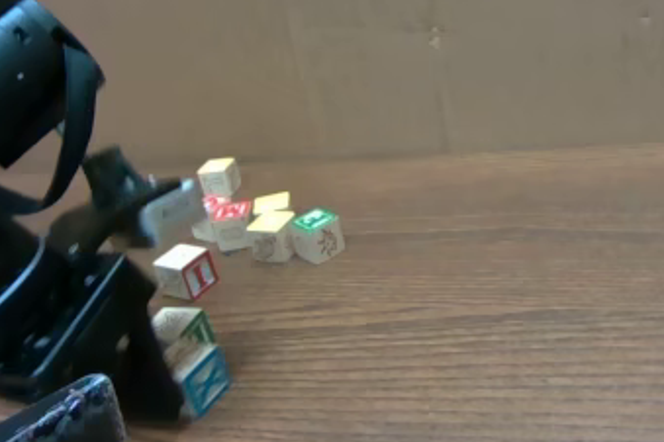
Prompt: How far am I from the block at (318, 227), measured at the fingertips, in m? Round it.
Response: 0.40 m

Prompt: How much reach is still needed along the approach axis to get level with the cube at (269, 229), in m? Round it.
Response: 0.36 m

Prompt: Is the cube at (269, 229) positioned to the left or right of the gripper in this frame?
Response: left

